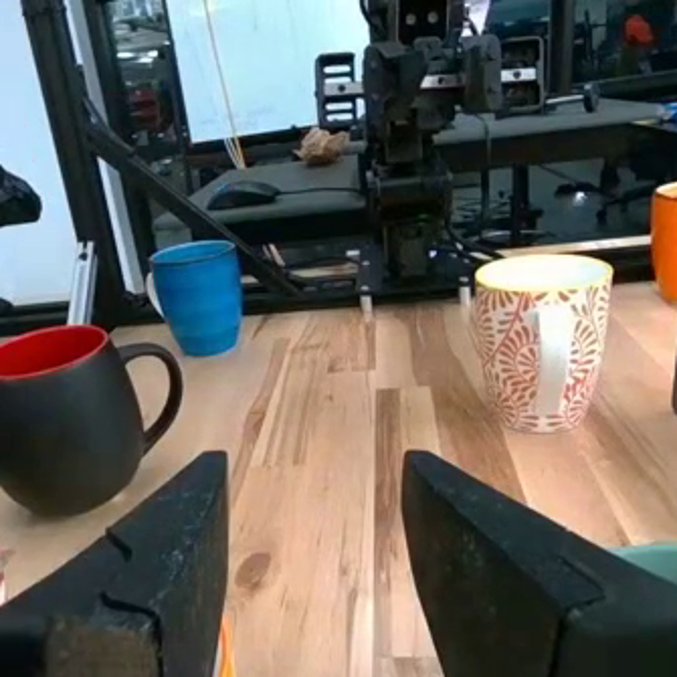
[request] After exchanging the two side halves of this picture, would the left half contain the blue mug? Format: JSON
[reply] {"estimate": "no"}
[request] Scanning this image right to left, as in Arabic, would you reach the blue mug before or after the centre? Format: JSON
[reply] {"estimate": "after"}
